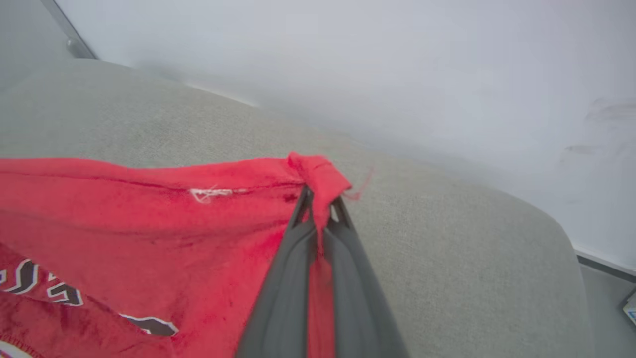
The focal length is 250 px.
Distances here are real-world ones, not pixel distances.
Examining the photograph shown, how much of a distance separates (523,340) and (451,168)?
398mm

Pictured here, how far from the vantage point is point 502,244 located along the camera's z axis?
0.343 meters

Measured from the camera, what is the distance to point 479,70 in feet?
1.351

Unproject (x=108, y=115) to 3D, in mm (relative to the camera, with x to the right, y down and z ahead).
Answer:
(-369, -108, 420)

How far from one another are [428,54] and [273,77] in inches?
13.65

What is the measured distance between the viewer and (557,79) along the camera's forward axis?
1.228ft

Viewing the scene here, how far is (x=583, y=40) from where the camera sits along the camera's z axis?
1.060ft

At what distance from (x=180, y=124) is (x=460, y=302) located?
49.5cm

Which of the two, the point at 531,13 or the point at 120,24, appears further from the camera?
the point at 120,24

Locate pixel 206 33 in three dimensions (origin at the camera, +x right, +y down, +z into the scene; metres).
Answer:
(-0.261, -0.338, 0.567)

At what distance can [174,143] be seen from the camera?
0.390 m

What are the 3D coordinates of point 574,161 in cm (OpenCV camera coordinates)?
(51.2, -3.0, 46.2)

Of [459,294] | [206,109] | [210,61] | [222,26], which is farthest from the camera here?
[210,61]

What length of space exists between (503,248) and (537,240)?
0.233ft

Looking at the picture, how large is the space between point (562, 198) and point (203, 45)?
0.930m

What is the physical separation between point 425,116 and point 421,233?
291 mm

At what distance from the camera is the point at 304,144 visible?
0.418 metres

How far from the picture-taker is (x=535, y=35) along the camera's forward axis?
0.343 meters

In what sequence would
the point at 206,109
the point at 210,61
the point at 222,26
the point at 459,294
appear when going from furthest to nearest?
the point at 210,61
the point at 222,26
the point at 206,109
the point at 459,294

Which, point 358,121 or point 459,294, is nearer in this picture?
point 459,294

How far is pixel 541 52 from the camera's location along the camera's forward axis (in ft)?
1.170

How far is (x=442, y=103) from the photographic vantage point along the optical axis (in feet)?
1.577

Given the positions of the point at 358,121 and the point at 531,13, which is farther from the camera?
the point at 358,121
